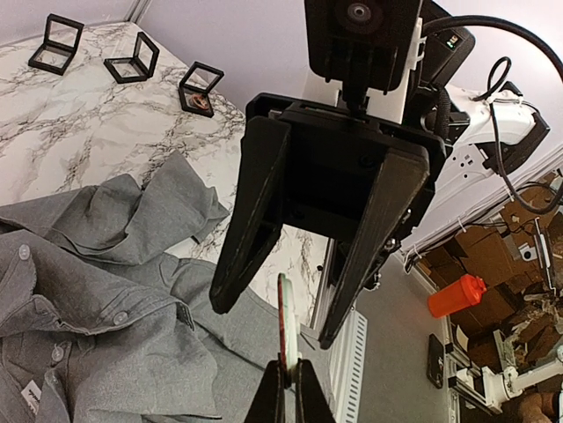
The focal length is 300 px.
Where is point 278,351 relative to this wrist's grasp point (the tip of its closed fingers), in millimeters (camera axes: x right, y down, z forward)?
(-13, 125, 275)

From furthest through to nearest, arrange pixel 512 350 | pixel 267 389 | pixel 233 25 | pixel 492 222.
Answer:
pixel 512 350, pixel 492 222, pixel 233 25, pixel 267 389

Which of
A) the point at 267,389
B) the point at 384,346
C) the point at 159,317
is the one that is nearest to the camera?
the point at 267,389

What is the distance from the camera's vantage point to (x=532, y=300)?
2.169 metres

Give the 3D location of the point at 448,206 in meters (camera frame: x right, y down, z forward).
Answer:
(0.432, -0.027, 0.718)

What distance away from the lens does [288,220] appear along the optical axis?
0.542 ft

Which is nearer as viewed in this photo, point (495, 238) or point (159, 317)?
point (159, 317)

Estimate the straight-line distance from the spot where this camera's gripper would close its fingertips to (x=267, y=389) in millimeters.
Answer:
22

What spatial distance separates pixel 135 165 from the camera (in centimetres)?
38.1

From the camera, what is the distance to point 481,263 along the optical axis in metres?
2.075

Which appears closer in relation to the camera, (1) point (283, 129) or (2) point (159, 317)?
(1) point (283, 129)

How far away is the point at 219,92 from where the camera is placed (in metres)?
0.681

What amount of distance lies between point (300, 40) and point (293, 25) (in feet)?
0.131

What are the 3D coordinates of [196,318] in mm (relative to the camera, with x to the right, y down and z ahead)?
(-99, 110, 300)

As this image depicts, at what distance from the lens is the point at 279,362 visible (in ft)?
0.285

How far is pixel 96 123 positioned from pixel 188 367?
14.82 inches

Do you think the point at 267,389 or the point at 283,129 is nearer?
the point at 267,389

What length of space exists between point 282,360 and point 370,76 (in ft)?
0.359

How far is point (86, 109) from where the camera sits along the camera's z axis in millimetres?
360

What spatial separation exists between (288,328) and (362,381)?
0.443m

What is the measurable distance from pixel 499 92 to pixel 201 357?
0.438m

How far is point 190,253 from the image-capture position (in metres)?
0.369

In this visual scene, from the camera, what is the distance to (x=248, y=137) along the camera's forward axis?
121 mm

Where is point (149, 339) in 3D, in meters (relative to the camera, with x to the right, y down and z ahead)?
(-0.086, 0.076, 0.160)

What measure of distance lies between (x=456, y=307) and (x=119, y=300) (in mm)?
829

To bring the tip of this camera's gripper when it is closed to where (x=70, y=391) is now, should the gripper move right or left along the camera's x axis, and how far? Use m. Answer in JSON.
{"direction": "left", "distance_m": 0.144}

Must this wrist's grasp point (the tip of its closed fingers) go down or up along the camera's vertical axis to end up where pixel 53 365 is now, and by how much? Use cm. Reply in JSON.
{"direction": "down", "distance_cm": 5.4}
